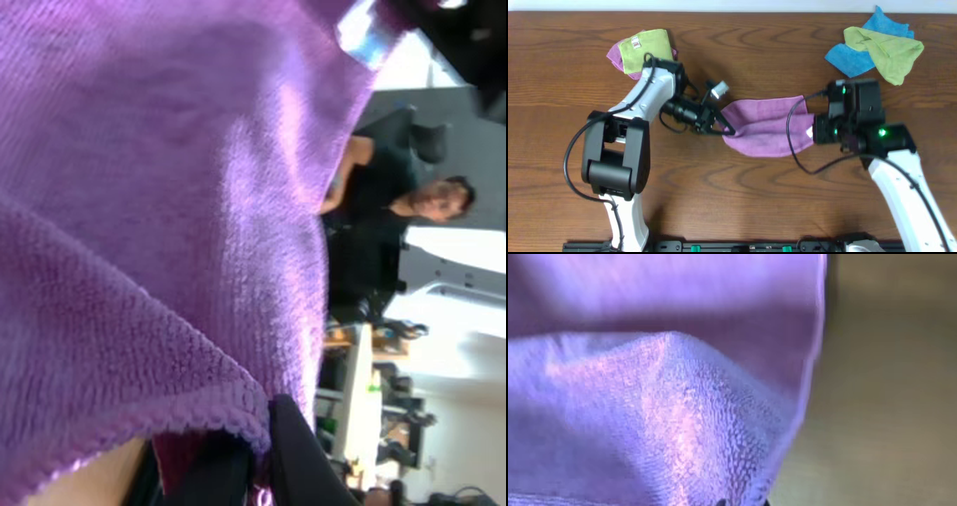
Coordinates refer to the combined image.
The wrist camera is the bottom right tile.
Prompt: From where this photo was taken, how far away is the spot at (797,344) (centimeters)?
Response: Around 25.1 centimeters.

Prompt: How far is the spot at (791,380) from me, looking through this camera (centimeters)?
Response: Around 24.8 centimeters.

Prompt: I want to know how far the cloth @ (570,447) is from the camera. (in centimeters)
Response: Around 22.5 centimeters.

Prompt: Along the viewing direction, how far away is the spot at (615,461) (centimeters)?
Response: Around 21.8 centimeters.

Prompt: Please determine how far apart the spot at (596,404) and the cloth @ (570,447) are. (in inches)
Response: Around 1.1 inches.

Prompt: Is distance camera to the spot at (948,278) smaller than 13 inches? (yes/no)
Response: Yes.

